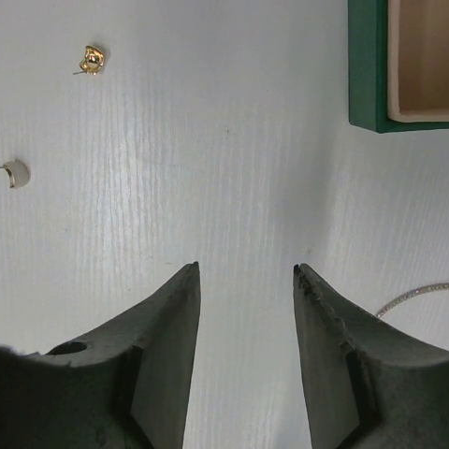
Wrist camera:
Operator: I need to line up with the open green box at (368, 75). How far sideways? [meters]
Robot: 0.045 meters to the right
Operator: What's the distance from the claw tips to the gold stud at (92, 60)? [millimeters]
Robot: roughly 128 millimeters
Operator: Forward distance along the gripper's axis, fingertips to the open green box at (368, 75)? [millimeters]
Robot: roughly 54 millimeters
